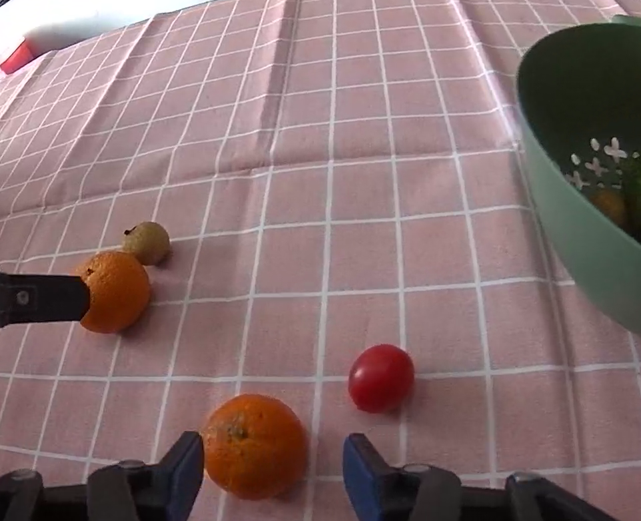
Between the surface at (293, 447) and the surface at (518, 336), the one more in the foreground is the surface at (293, 447).
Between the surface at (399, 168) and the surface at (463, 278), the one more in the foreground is the surface at (463, 278).
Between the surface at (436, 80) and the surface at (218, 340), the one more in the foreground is the surface at (218, 340).
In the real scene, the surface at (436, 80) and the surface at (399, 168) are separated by 4.1 in, point to point.
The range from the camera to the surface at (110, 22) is 62.7 in.
